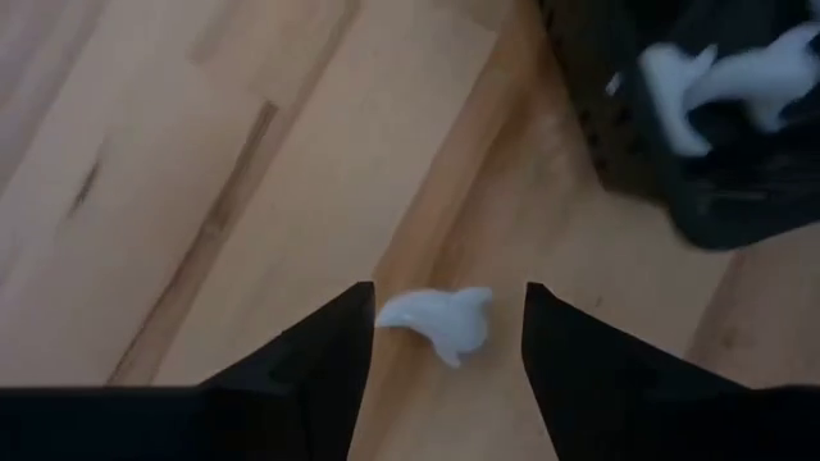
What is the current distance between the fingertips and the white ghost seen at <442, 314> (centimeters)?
0.9 cm

